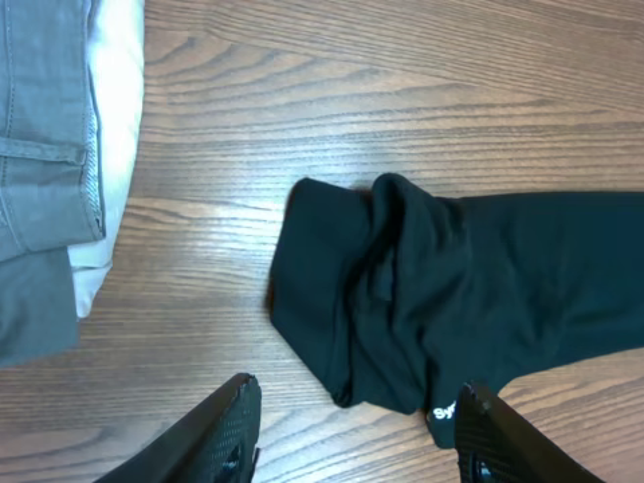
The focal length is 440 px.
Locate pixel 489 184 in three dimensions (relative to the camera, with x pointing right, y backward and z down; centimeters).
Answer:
(15.6, -39.3, -5.3)

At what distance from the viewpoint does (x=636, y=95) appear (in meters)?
0.439

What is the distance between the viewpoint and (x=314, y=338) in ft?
1.131

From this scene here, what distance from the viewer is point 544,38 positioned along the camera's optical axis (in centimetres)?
40.8

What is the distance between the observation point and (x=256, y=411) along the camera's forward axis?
9.8 centimetres

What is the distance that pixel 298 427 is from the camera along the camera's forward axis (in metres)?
0.351

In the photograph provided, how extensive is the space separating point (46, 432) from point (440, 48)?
1.396 feet

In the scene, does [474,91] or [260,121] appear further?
[474,91]

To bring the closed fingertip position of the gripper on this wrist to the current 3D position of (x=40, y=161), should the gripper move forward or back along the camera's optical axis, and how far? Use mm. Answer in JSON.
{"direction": "forward", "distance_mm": 155}

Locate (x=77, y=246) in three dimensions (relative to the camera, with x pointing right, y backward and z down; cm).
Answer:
(-14.4, -27.1, 0.3)

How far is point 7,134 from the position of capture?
0.810ft

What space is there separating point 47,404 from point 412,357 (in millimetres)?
265

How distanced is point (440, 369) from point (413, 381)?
0.081 ft

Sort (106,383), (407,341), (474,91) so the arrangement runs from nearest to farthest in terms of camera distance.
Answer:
(106,383) < (407,341) < (474,91)

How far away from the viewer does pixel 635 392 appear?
44.0cm

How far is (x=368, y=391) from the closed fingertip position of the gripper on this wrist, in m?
0.274

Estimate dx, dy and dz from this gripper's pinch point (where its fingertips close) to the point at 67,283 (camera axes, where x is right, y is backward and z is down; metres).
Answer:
(-0.155, -0.171, -0.009)

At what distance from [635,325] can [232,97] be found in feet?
1.468

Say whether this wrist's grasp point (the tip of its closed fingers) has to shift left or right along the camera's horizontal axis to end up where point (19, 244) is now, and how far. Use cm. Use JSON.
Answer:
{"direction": "left", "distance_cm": 16.7}

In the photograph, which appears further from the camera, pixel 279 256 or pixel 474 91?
pixel 474 91

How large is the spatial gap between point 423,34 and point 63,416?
1.336 feet

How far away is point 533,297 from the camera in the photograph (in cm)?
39.5

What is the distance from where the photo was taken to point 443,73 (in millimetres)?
381

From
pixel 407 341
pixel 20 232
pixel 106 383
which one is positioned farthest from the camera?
pixel 407 341

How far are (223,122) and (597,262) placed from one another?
377 millimetres

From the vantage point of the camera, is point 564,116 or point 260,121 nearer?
point 260,121

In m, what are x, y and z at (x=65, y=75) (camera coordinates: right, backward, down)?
(-0.141, -0.252, -0.092)
